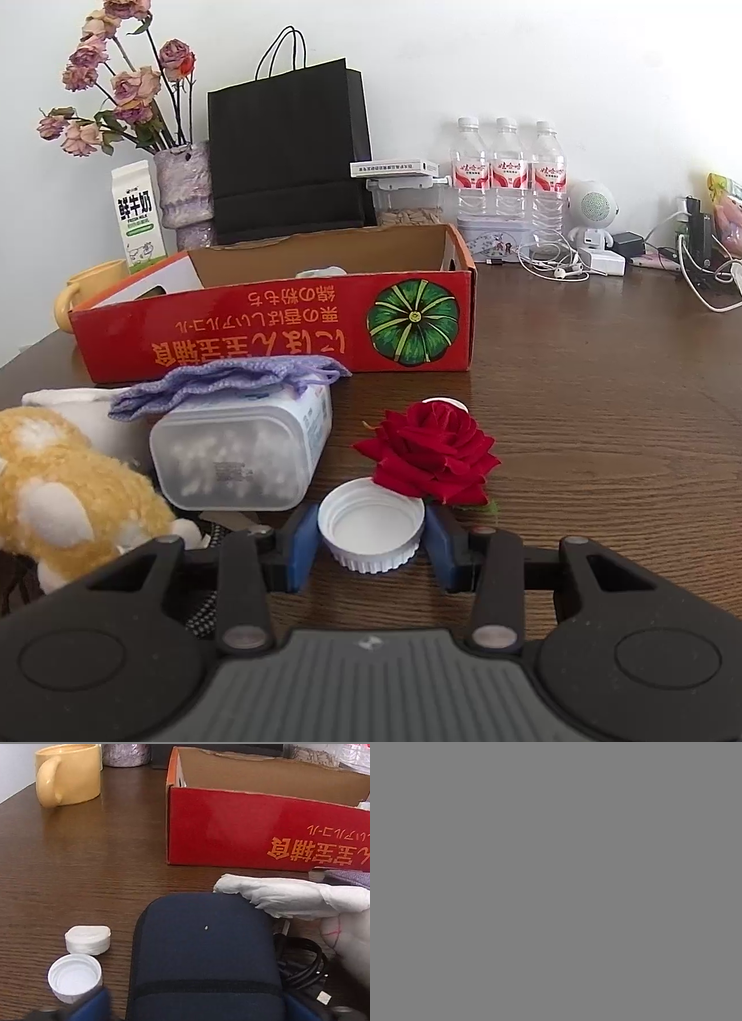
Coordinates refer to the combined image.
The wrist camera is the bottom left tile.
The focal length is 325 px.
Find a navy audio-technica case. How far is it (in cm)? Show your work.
Position in the image: (205, 984)
Edges: (129, 985), (283, 990)
Size in the image = √((283 − 129)² + (990 − 985)²) = 154 px
Real size ≈ 6.9 cm
Depth = focal length × real size ÷ size in the image = 325 × 6.9 ÷ 154 = 14.6 cm
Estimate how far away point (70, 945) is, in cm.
17.8
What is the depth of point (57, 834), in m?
0.326
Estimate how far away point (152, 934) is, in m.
0.161
